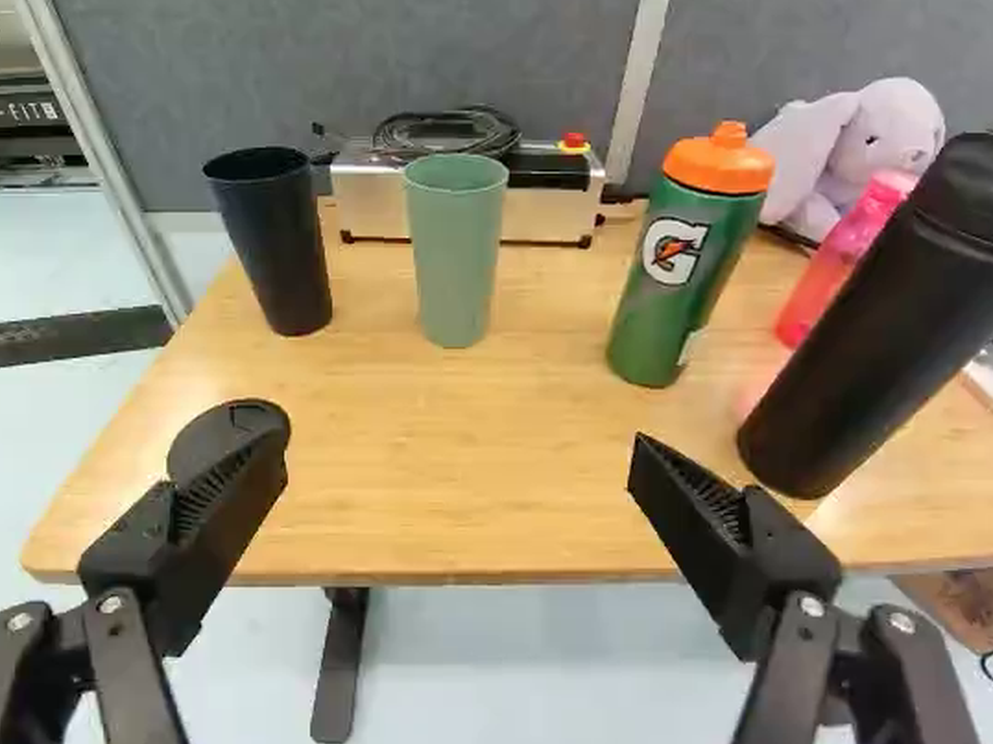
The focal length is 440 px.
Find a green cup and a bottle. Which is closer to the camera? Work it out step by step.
Green cup: at (449, 222), depth ≈ 35.3 cm
Bottle: at (707, 196), depth ≈ 29.6 cm
Comparison: 29.6 < 35.3
Closer: bottle
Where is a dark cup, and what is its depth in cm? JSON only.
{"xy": [261, 185], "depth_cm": 35.0}
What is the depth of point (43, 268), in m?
1.82
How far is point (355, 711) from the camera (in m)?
0.76
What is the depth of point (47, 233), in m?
2.05
